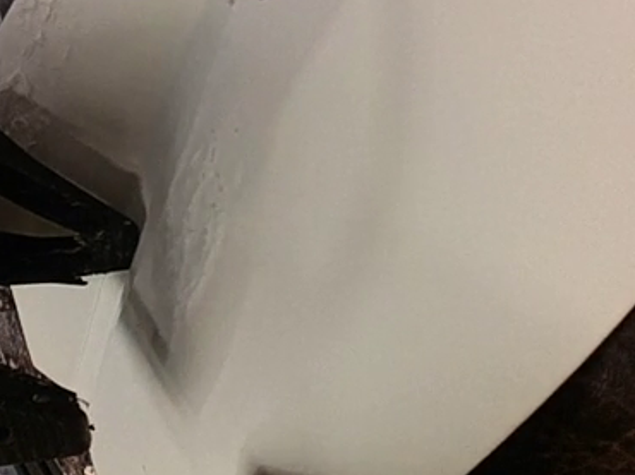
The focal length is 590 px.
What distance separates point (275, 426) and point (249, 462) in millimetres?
14

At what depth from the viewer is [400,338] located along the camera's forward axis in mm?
90

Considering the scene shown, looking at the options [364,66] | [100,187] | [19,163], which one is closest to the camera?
[364,66]

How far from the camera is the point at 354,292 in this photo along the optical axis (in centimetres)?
9.6

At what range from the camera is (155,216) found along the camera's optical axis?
0.462 ft

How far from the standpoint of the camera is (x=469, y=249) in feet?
0.263

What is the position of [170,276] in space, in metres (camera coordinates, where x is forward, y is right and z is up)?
(0.138, -0.035, -0.010)

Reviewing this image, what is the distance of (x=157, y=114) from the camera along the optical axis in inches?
5.43

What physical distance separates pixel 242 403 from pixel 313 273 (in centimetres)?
3.7

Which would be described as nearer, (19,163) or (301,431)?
(301,431)

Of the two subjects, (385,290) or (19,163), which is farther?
(19,163)

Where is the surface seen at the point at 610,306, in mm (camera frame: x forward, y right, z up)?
(67, 37, -9)

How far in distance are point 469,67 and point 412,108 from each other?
1.1 cm

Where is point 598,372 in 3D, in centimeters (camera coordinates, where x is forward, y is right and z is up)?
(6.9, 3.6, -1.8)

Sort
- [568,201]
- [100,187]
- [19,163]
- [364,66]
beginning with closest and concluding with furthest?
[568,201] < [364,66] < [19,163] < [100,187]

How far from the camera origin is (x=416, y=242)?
0.087 meters

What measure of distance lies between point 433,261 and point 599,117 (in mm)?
32

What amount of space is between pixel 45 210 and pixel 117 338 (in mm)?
45

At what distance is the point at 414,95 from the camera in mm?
85

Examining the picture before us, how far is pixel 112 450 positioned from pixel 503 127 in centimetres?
15.8

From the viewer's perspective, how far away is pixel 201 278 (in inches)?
5.03

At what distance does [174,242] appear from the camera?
135mm

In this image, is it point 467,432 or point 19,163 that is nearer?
point 467,432
